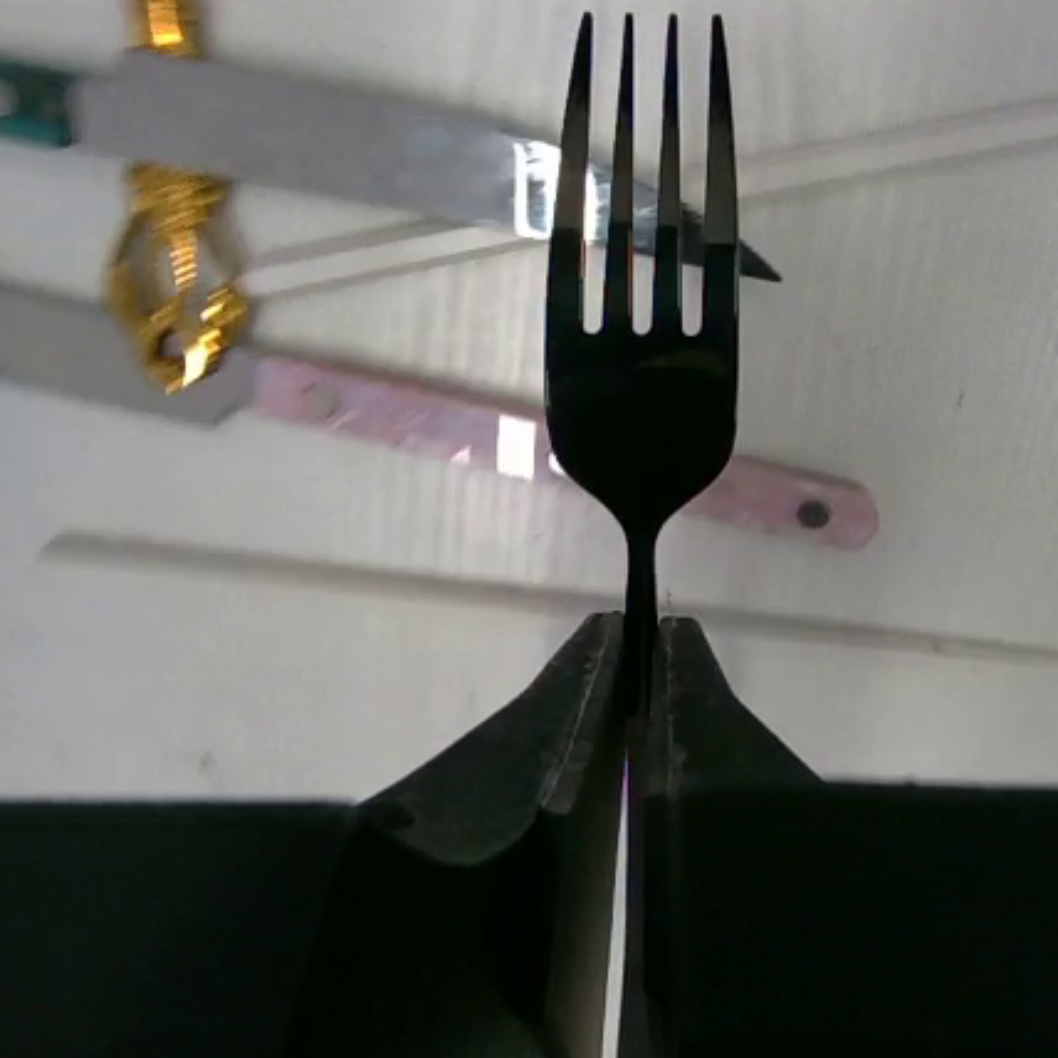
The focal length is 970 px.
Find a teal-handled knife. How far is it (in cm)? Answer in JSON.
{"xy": [201, 117], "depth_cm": 16.1}
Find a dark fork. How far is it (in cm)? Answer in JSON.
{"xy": [641, 404], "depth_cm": 13.0}
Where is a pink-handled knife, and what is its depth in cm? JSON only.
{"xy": [48, 342], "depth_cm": 18.0}
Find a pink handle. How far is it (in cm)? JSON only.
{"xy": [470, 428], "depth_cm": 17.8}
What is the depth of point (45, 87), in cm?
15.7
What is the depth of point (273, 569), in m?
0.196
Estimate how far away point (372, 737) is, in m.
0.211
